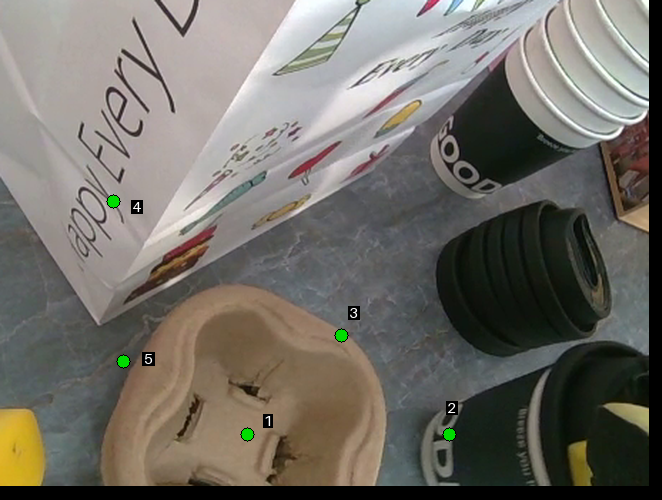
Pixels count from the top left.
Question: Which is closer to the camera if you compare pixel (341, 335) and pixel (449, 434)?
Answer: pixel (341, 335)

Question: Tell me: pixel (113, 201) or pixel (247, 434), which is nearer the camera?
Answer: pixel (113, 201)

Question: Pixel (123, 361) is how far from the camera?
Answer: 26.5 centimeters

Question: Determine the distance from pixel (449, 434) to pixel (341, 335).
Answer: 9.0 centimeters

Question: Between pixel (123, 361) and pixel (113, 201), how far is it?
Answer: 11.2 centimeters

